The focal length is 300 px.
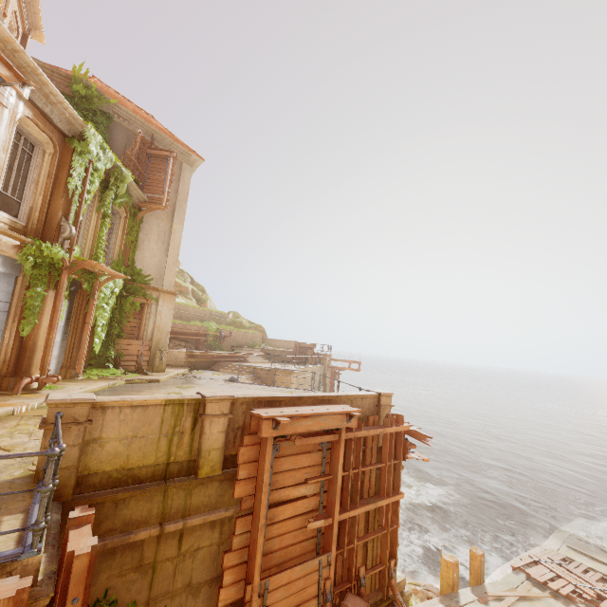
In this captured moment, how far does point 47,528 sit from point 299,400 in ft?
15.4

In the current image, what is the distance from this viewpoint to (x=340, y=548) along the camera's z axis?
736 cm

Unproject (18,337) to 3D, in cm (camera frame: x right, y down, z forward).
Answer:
(-877, 104, 934)

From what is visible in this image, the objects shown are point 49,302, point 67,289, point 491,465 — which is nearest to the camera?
point 49,302

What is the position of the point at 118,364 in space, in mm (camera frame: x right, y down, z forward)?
(-8978, 2962, 14695)

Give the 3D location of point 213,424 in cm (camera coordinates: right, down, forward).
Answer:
(-175, 237, 594)

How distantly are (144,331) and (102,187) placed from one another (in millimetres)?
7248

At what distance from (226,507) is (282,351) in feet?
78.2

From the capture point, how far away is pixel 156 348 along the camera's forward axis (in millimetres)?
16531

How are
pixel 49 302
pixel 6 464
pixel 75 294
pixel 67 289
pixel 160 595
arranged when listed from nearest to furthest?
pixel 6 464, pixel 160 595, pixel 49 302, pixel 67 289, pixel 75 294

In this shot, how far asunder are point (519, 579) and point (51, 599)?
15.4m

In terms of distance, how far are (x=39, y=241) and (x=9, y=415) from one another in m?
5.50

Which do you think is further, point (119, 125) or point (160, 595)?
point (119, 125)

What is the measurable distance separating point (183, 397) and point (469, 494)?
2642 cm

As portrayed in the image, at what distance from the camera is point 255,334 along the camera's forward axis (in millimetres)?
30250

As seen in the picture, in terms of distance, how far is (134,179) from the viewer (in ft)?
46.9

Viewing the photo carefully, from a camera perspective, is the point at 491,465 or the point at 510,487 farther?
the point at 491,465

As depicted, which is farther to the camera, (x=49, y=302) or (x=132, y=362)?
(x=132, y=362)

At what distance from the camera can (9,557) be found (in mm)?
2939

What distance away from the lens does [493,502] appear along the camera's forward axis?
2244 centimetres

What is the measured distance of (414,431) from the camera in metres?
9.46

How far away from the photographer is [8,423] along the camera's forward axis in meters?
6.75

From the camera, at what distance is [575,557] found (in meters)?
15.1
